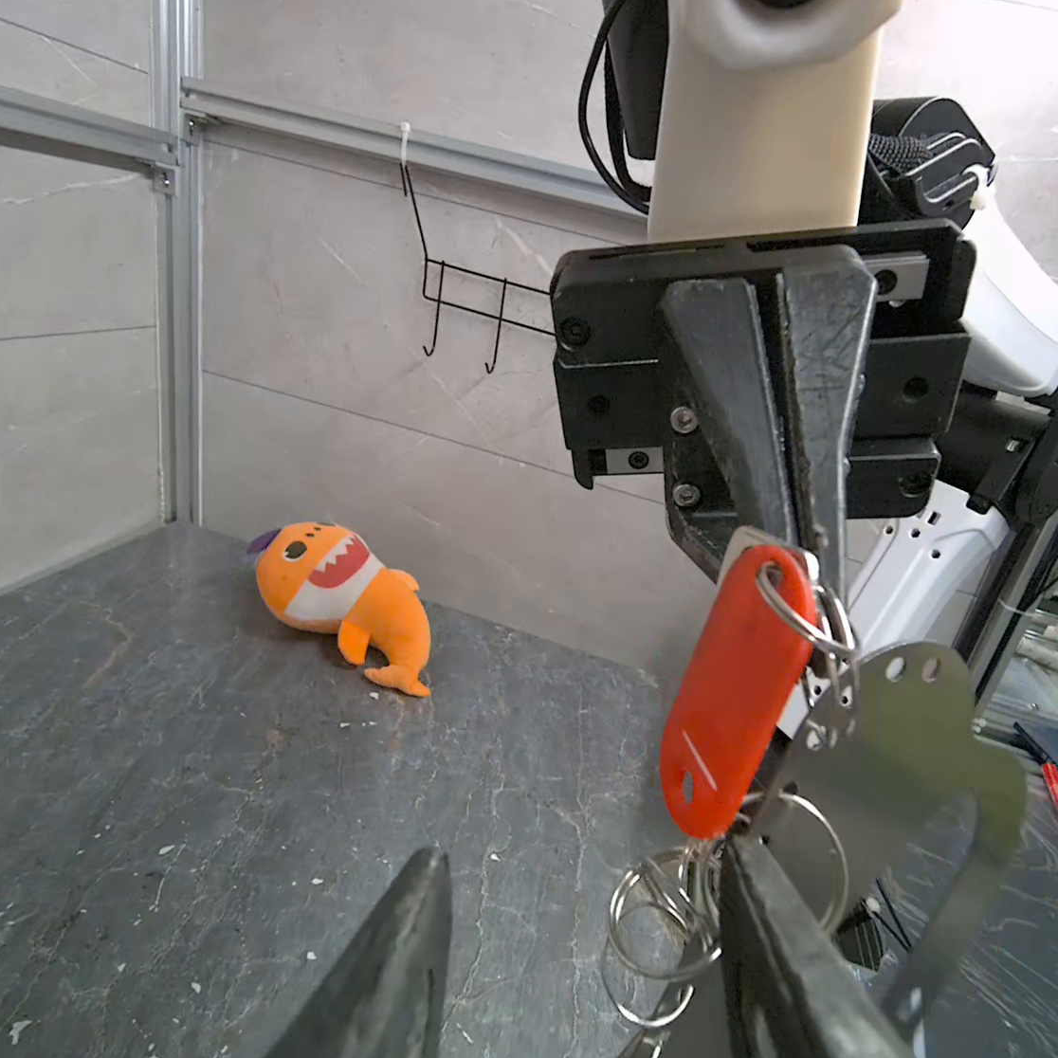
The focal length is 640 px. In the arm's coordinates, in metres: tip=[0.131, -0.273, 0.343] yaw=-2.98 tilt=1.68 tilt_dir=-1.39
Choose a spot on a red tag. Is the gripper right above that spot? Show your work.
Red tag: at (736, 692)
Where the gripper would land: below the image
Error right in the image ≈ 0.021 m
Error up in the image ≈ 0.016 m
Image right, in the arm's axes = (cos(yaw), sin(yaw)) = (cos(-2.98), sin(-2.98)) = (-0.987, -0.161)
Image up, in the arm's axes = (-sin(yaw), cos(yaw)) = (0.161, -0.987)
Move = error right · image right + error up · image up = 0.021 · (-0.987, -0.161) + 0.016 · (0.161, -0.987) = (-0.018, -0.019) m
Goal = tip + move = (0.131, -0.273) + (-0.018, -0.019) = (0.113, -0.292) m
Length of the move = √((-0.018)² + (-0.019)²) = 0.026 m
Lined up (within 0.02 m)? 0.026 ≥ 0.02, so no
